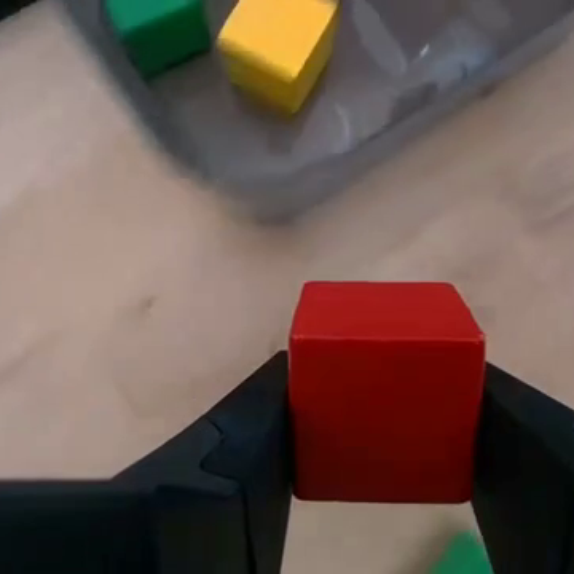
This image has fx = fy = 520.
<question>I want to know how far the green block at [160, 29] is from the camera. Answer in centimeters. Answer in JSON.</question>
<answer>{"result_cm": 17.4}</answer>
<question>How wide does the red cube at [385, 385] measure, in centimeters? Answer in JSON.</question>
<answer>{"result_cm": 2.9}</answer>
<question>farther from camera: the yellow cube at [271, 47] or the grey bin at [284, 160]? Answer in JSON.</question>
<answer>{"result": "grey bin"}</answer>
